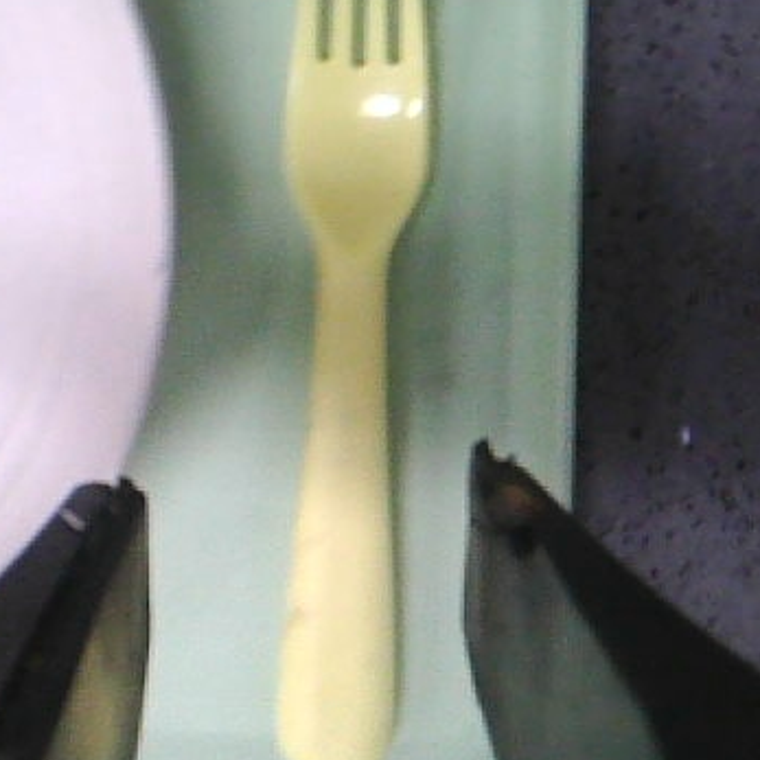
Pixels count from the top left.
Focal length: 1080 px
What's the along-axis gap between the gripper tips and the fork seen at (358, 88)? Around 0.091 meters to go.
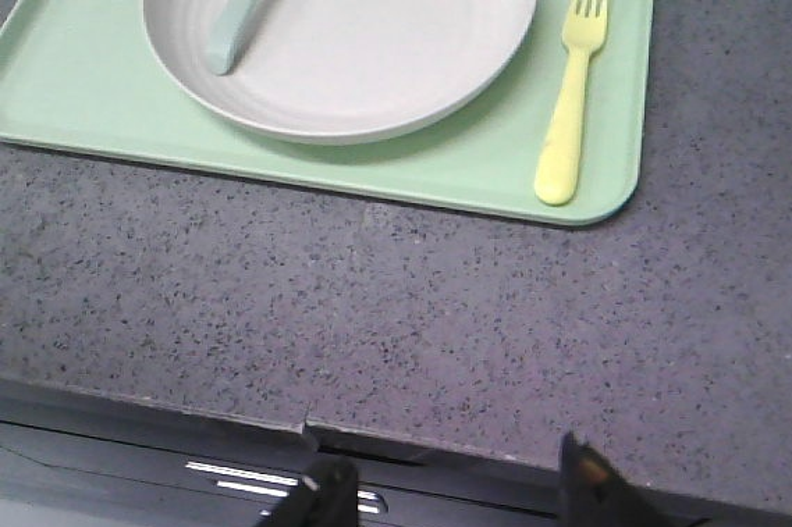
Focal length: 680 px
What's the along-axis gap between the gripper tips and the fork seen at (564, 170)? Around 0.269 meters to go.
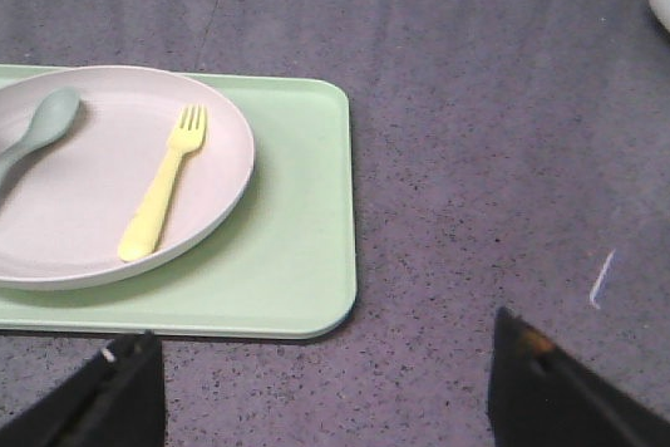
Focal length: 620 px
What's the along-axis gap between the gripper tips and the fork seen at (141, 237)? Around 0.257 meters to go.
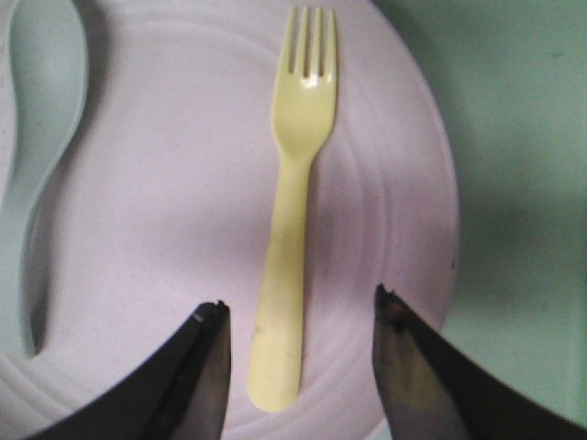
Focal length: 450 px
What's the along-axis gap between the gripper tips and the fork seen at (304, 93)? Around 0.085 meters to go.
